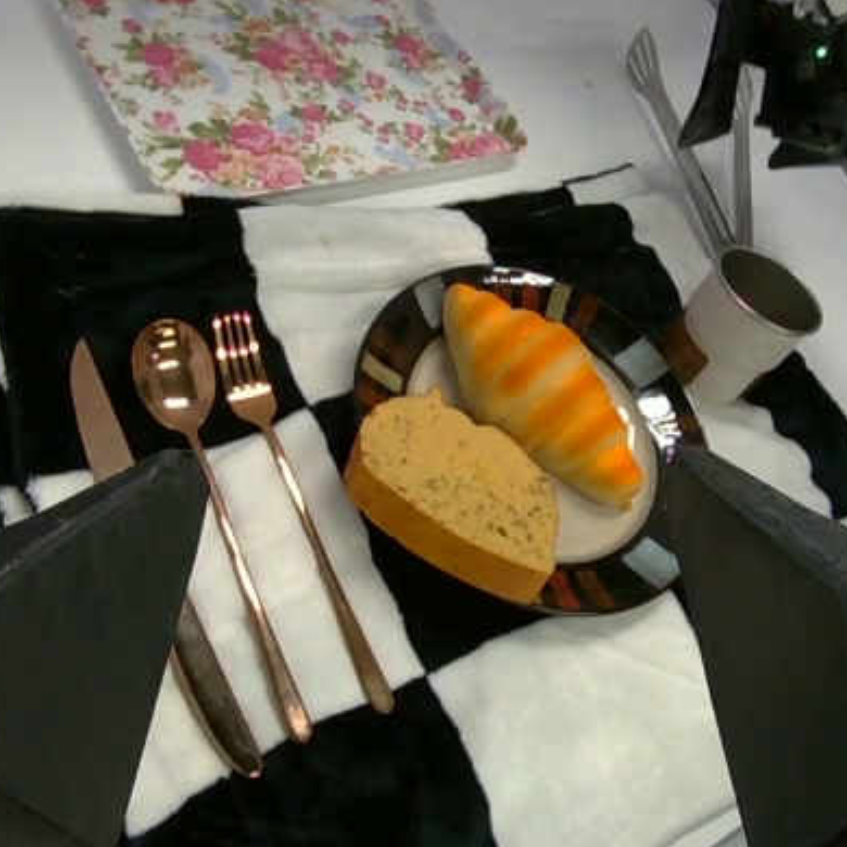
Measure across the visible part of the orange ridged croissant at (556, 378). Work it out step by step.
Actual size ≈ 6.6 cm
Opposite edges: (511, 439), (583, 344)
Apparent size = √((583 − 511)² + (439 − 344)²) = 119 px
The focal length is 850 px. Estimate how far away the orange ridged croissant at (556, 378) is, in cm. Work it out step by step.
Depth = focal length × actual size ÷ apparent size = 850 × 6.6 ÷ 119 = 47.1 cm
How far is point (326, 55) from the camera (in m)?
0.63
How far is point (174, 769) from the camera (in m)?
0.33
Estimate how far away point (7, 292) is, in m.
0.40
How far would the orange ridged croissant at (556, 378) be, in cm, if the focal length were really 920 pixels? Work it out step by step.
Depth = focal length × actual size ÷ apparent size = 920 × 6.6 ÷ 119 = 51.0 cm
